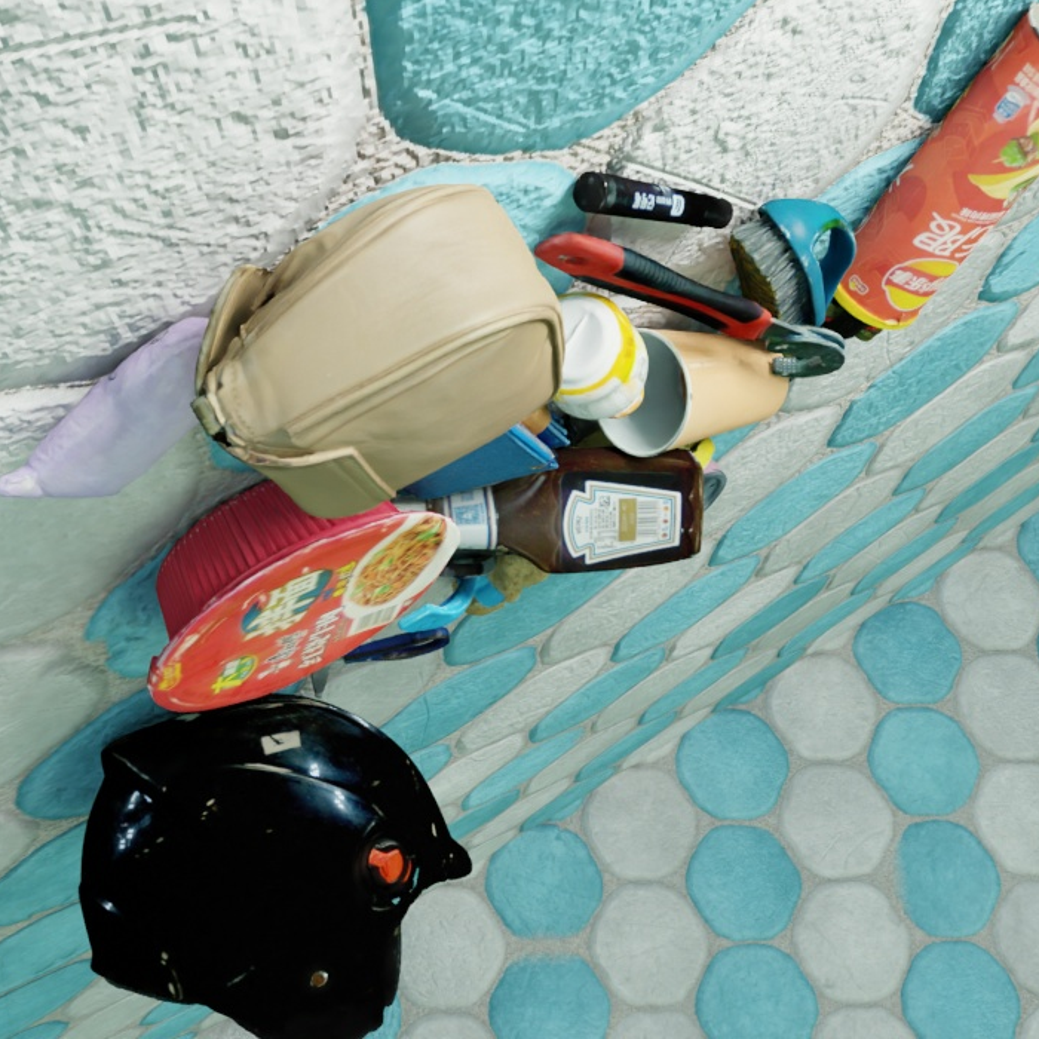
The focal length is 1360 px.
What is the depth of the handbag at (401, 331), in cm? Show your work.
Edge pixels: (208, 435), (529, 248)
Actual size parallel to the image plane ≈ 15.9 cm
Apparent size = √((529 - 208)² + (435 - 248)²) = 371 px
Distance = focal length × actual size / apparent size = 1360 × 15.9 / 371 = 58.3 cm
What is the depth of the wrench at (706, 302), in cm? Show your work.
Edge pixels: (538, 245), (840, 366)
Actual size parallel to the image plane ≈ 18.4 cm
Apparent size = √((840 - 538)² + (366 - 245)²) = 325 px
Distance = focal length × actual size / apparent size = 1360 × 18.4 / 325 = 77.0 cm
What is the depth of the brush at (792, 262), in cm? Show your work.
Edge pixels: (793, 198), (793, 324)
Actual size parallel to the image plane ≈ 7.6 cm
Apparent size = 324 - 198 = 126 px
Distance = focal length × actual size / apparent size = 1360 × 7.6 / 126 = 82.0 cm
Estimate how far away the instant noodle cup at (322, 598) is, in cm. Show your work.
Edge pixels: (151, 697), (455, 523)
Actual size parallel to the image plane ≈ 20.0 cm
Apparent size = √((455 - 151)² + (697 - 523)²) = 350 px
Distance = focal length × actual size / apparent size = 1360 × 20.0 / 350 = 77.7 cm
